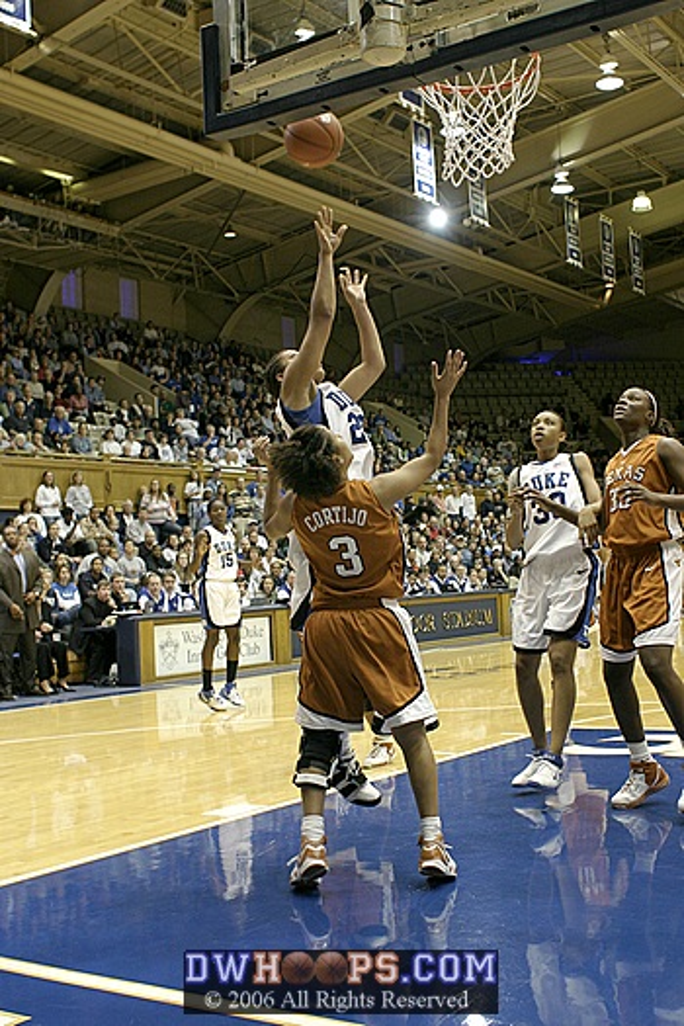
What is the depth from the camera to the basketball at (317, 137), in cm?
604.7
